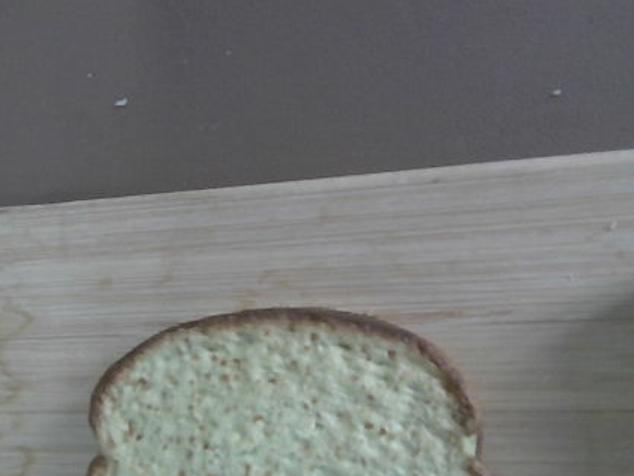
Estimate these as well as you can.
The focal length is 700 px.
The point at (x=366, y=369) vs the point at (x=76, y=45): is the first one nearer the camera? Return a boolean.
true
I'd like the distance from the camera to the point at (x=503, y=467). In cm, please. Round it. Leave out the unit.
18
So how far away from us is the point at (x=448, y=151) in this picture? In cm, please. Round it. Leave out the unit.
20
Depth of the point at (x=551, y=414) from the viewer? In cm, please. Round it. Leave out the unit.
18
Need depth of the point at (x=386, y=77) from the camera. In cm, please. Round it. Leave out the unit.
21
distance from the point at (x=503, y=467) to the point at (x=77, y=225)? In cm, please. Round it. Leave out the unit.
14
